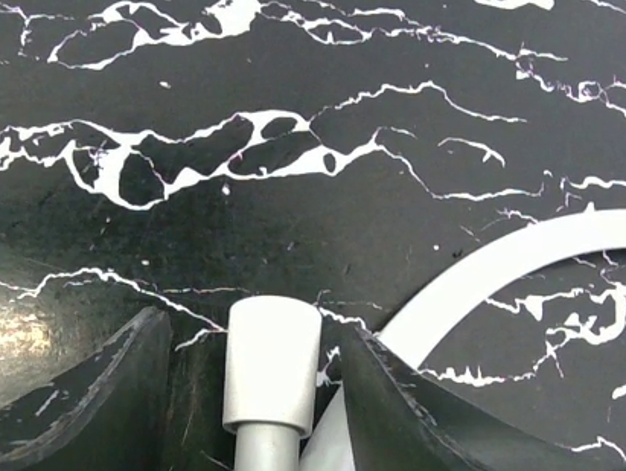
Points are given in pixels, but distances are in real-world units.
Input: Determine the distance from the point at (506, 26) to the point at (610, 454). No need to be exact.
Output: Best guess: 17 centimetres.
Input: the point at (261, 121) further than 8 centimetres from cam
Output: Yep.
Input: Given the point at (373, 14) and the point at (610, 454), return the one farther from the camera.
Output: Looks like the point at (373, 14).
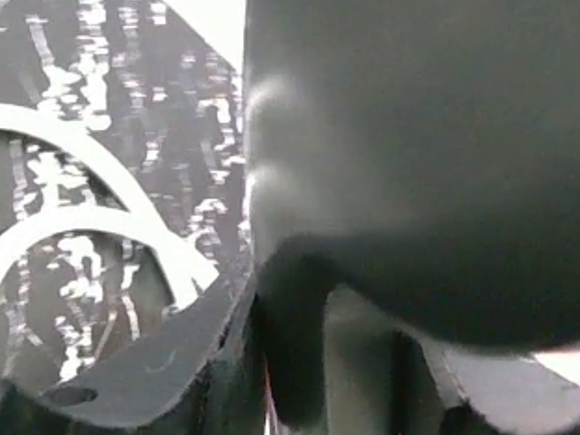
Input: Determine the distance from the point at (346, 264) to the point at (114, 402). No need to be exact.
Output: Best guess: 3 centimetres.
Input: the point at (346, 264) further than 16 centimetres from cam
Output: Nope.
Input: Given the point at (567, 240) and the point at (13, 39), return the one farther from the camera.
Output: Looks like the point at (13, 39).
